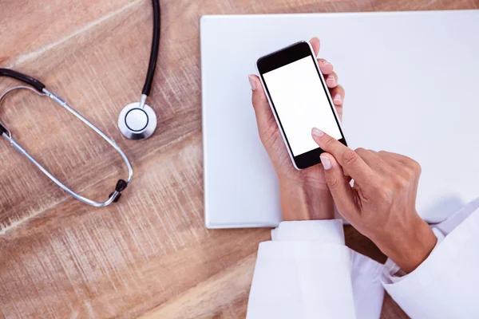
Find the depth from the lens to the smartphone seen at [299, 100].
I'd say 69.4 cm.

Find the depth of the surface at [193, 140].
I'd say 75.3 cm.

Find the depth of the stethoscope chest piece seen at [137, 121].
I'd say 73.6 cm.

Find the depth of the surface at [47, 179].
I'd say 74.4 cm.

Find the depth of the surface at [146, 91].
I'd say 72.9 cm.

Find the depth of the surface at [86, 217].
I'd say 74.5 cm.

